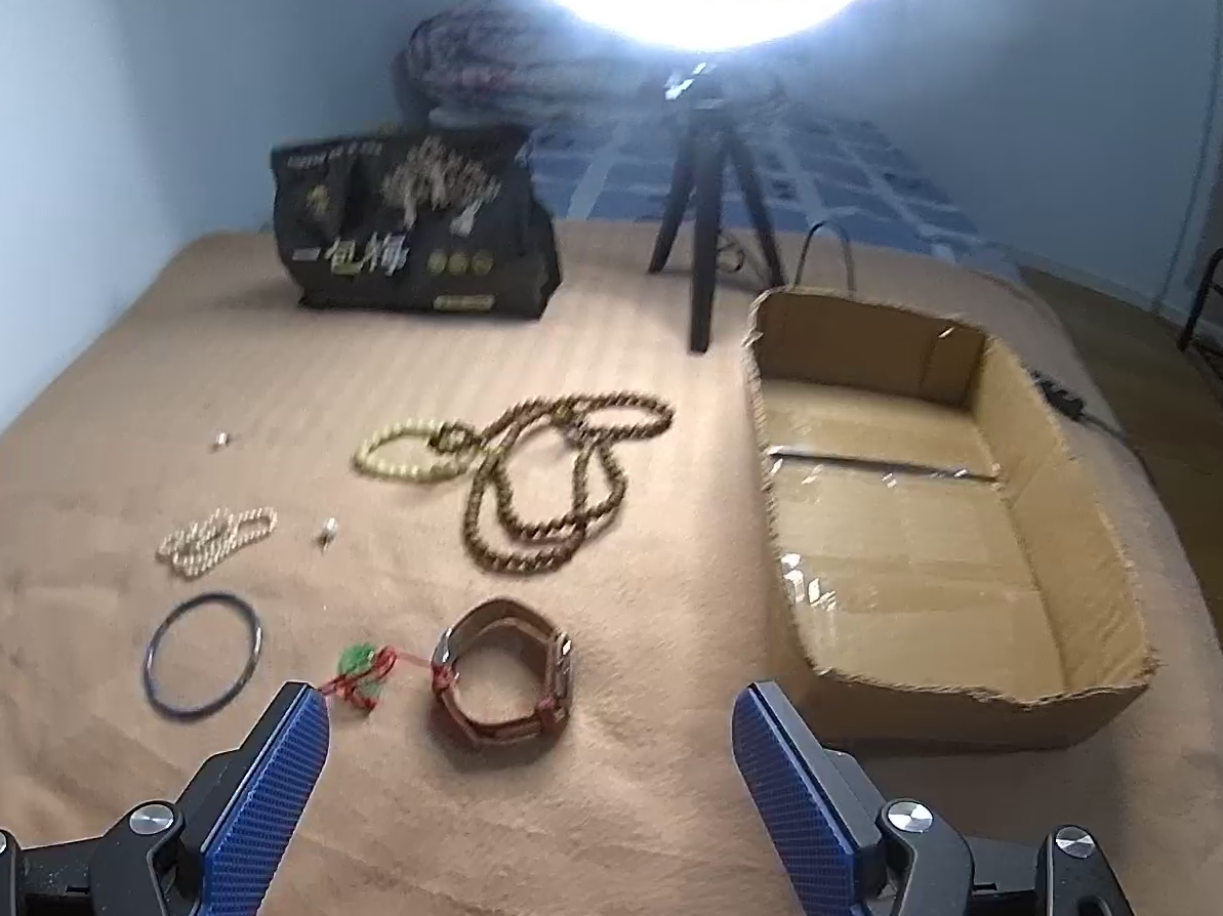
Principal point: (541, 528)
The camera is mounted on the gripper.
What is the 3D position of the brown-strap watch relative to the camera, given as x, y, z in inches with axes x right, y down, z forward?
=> [-0.8, 1.6, 10.4]
